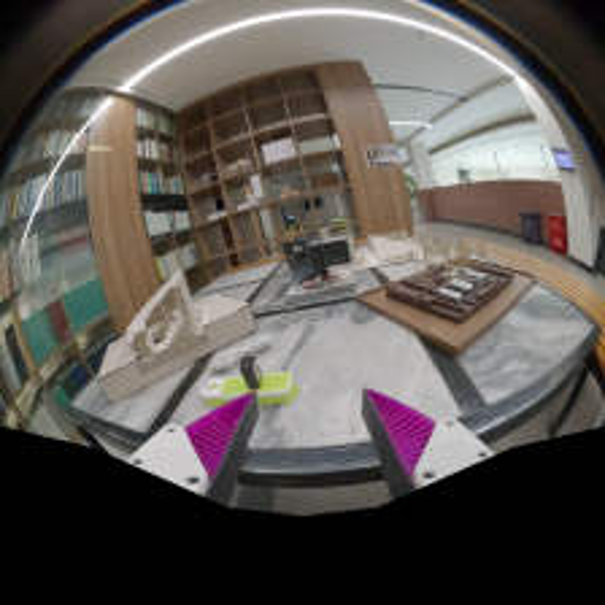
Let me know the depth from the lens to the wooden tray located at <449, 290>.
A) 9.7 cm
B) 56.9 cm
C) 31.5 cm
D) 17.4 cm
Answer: B
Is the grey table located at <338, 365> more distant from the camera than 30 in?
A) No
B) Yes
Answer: A
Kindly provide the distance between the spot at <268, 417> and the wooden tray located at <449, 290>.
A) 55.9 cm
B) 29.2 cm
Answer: A
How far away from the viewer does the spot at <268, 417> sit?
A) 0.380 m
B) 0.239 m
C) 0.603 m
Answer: A
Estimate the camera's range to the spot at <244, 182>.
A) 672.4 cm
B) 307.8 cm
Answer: B
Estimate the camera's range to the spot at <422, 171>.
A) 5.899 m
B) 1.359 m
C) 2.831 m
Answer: A
